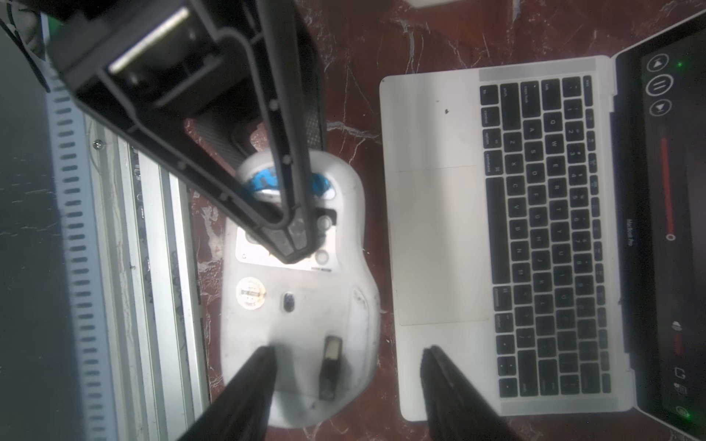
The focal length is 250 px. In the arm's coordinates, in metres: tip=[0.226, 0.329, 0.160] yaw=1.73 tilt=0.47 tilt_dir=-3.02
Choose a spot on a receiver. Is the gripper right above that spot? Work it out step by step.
Receiver: pixel (330, 362)
Going straight down, the gripper lands at: (348, 358)
Gap right in the image ≈ -0.006 m
Gap up in the image ≈ 0.001 m
Image right, in the arm's axes = (cos(yaw), sin(yaw)) = (cos(1.73), sin(1.73)) = (-0.159, 0.987)
Image up, in the arm's axes = (-sin(yaw), cos(yaw)) = (-0.987, -0.159)
Move = gap right × image right + gap up × image up = -0.006 × (-0.159, 0.987) + 0.001 × (-0.987, -0.159) = (0.000, -0.006) m
New position = tip + move = (0.226, 0.329) + (0.000, -0.006) = (0.226, 0.323) m
Length of the move = √(0.000² + (-0.006)²) = 0.006 m
Lined up (within 0.02 m)? 0.006 < 0.02, so yes
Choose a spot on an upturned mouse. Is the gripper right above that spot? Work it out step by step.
Upturned mouse: pixel (298, 305)
Going straight down, the gripper lands at: (348, 358)
Gap right in the image ≈ -0.019 m
Gap up in the image ≈ 0.019 m
Image right, in the arm's axes = (cos(yaw), sin(yaw)) = (cos(1.73), sin(1.73)) = (-0.159, 0.987)
Image up, in the arm's axes = (-sin(yaw), cos(yaw)) = (-0.987, -0.159)
Move = gap right × image right + gap up × image up = -0.019 × (-0.159, 0.987) + 0.019 × (-0.987, -0.159) = (-0.016, -0.022) m
New position = tip + move = (0.226, 0.329) + (-0.016, -0.022) = (0.210, 0.307) m
Length of the move = √((-0.016)² + (-0.022)²) = 0.027 m
Lined up (within 0.02 m)? 0.027 ≥ 0.02, so no
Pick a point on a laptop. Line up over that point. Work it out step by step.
Laptop: pixel (435, 245)
Going straight down, the gripper lands at: (348, 358)
Gap right in the image ≈ 0.085 m
Gap up in the image ≈ 0.028 m
Image right, in the arm's axes = (cos(yaw), sin(yaw)) = (cos(1.73), sin(1.73)) = (-0.159, 0.987)
Image up, in the arm's axes = (-sin(yaw), cos(yaw)) = (-0.987, -0.159)
Move = gap right × image right + gap up × image up = 0.085 × (-0.159, 0.987) + 0.028 × (-0.987, -0.159) = (-0.041, 0.079) m
New position = tip + move = (0.226, 0.329) + (-0.041, 0.079) = (0.185, 0.408) m
Length of the move = √((-0.041)² + 0.079²) = 0.089 m
Lined up before the move (within 0.02 m)? 0.089 ≥ 0.02, so no
